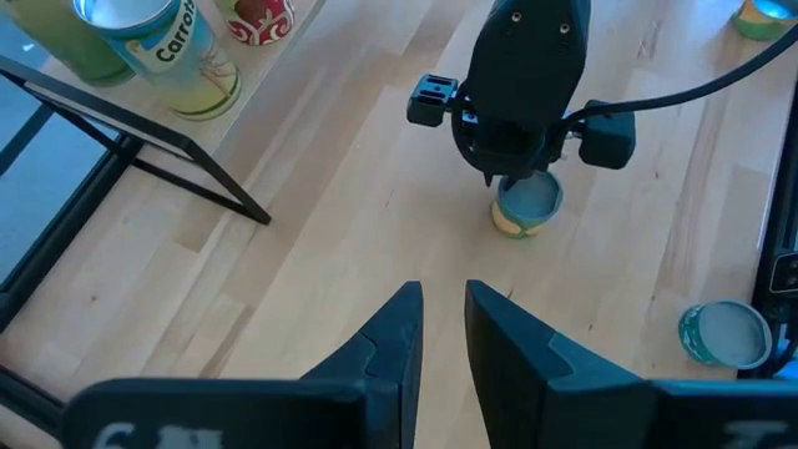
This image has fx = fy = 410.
Prompt: In the photo, is the teal can at (x=725, y=331) right or left of the silver-topped can at (x=156, y=31)?
Response: right

Prompt: Answer down or up: on screen, which way is the teal can at (x=725, y=331) from the silver-topped can at (x=156, y=31)?
Response: down

Prompt: Depth relative to the camera, the teal can at (x=725, y=331) vs the silver-topped can at (x=156, y=31): closer or farther?
Response: farther

